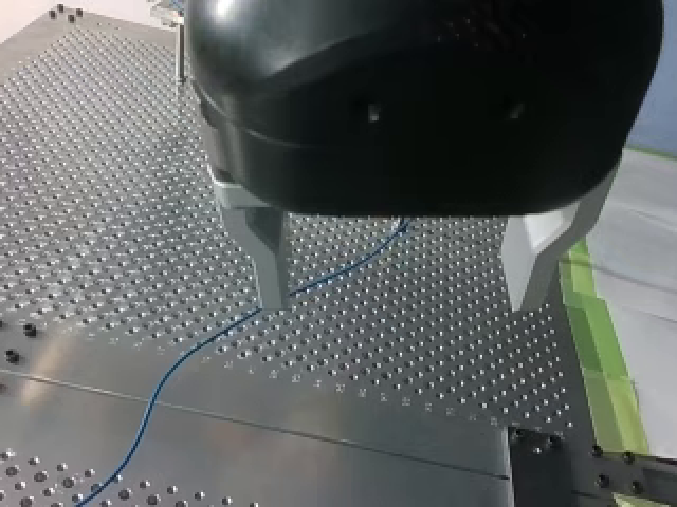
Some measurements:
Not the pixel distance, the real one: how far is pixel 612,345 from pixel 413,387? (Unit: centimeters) About 24.2 centimeters
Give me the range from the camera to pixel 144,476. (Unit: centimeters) About 46.6 centimeters
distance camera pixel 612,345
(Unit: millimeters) About 672 millimeters
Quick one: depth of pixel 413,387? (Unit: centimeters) About 57.6 centimeters
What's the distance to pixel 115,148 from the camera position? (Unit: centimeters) About 78.1 centimeters
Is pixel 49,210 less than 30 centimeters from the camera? No
